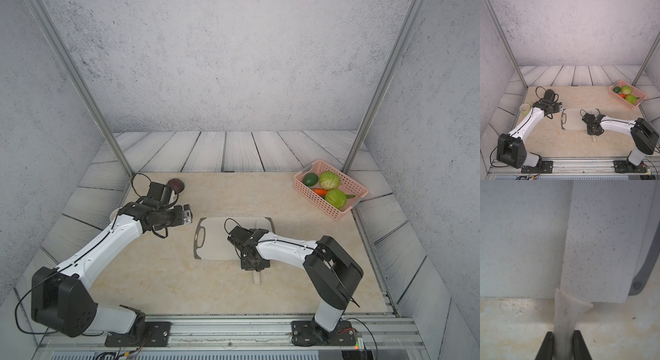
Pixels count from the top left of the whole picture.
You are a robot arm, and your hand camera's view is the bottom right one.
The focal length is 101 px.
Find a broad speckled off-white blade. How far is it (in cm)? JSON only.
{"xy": [593, 250], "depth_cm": 8.7}
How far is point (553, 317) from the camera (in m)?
0.108
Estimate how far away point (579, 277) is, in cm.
8.8
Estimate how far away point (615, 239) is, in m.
0.086
